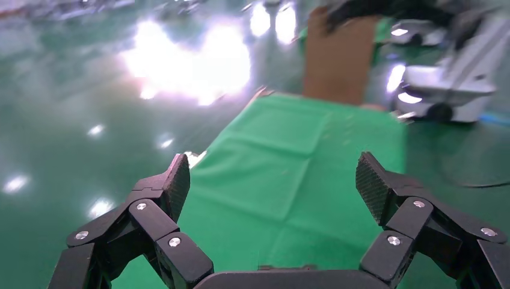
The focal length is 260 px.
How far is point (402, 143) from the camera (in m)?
0.853
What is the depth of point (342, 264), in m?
0.539
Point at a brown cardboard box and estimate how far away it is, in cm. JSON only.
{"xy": [340, 50], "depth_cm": 132.7}
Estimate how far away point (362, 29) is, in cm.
122.8
